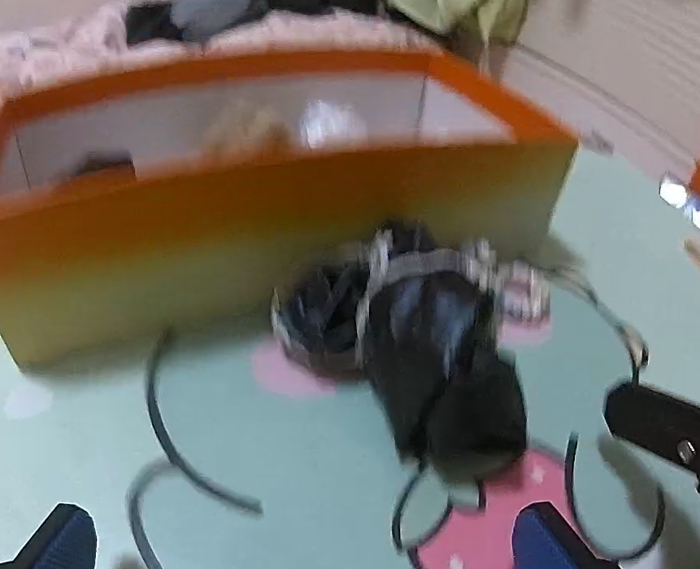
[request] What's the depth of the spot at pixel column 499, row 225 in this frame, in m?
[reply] Depth: 0.213 m.
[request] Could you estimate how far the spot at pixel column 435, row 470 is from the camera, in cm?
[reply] 14.4 cm, roughly.
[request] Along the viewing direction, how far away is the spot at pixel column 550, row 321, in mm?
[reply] Maybe 203 mm.
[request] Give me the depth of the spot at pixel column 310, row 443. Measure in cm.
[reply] Depth: 14.6 cm.
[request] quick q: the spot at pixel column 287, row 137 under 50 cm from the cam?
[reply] yes
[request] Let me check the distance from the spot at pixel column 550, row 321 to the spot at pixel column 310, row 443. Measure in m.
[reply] That's roughly 0.119 m.
